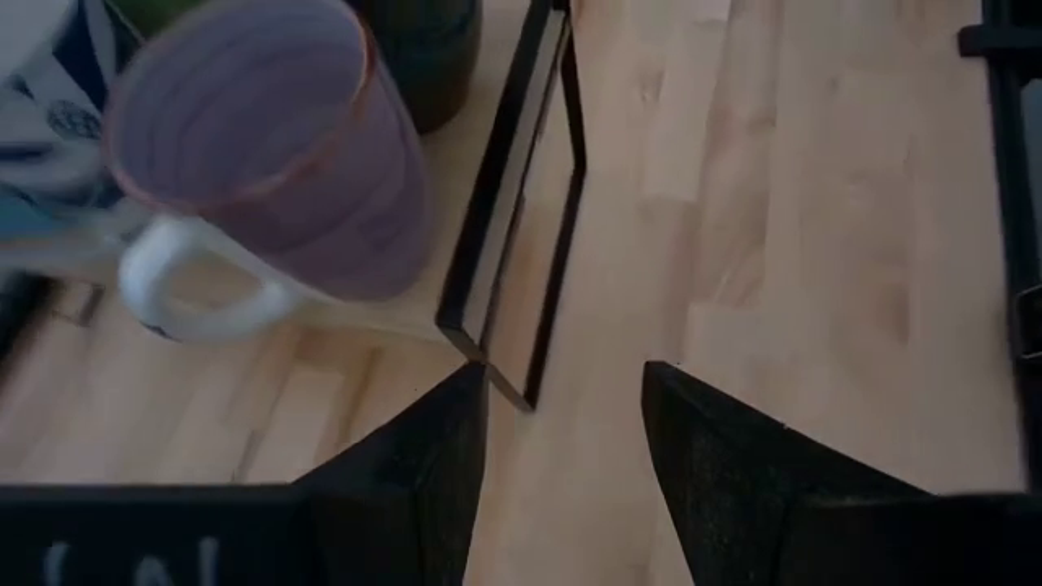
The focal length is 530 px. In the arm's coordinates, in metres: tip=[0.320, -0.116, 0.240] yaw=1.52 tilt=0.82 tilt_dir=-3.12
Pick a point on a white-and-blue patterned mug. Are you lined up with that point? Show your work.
White-and-blue patterned mug: pixel (70, 220)
Spot straight below the gripper: (574, 507)
Offset right in the image: about -0.201 m
Offset up in the image: about 0.093 m
Image right, in the arm's axes = (cos(yaw), sin(yaw)) = (cos(1.52), sin(1.52)) = (0.051, 0.999)
Image up, in the arm's axes = (-sin(yaw), cos(yaw)) = (-0.999, 0.051)
Move = offset right * image right + offset up * image up = -0.201 * (0.051, 0.999) + 0.093 * (-0.999, 0.051) = (-0.103, -0.196) m
New position = tip + move = (0.320, -0.116) + (-0.103, -0.196) = (0.217, -0.312) m
Length of the move = sqrt((-0.103)^2 + (-0.196)^2) = 0.221 m
Lined up (within 0.02 m)? 0.221 >= 0.02, so no
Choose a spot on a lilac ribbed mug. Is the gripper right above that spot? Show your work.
Lilac ribbed mug: pixel (262, 144)
Spot straight below the gripper: (574, 507)
Offset right in the image: about -0.105 m
Offset up in the image: about 0.100 m
Image right, in the arm's axes = (cos(yaw), sin(yaw)) = (cos(1.52), sin(1.52)) = (0.051, 0.999)
Image up, in the arm's axes = (-sin(yaw), cos(yaw)) = (-0.999, 0.051)
Move = offset right * image right + offset up * image up = -0.105 * (0.051, 0.999) + 0.100 * (-0.999, 0.051) = (-0.105, -0.100) m
New position = tip + move = (0.320, -0.116) + (-0.105, -0.100) = (0.215, -0.216) m
Length of the move = sqrt((-0.105)^2 + (-0.100)^2) = 0.145 m
Lined up (within 0.02 m)? 0.145 >= 0.02, so no
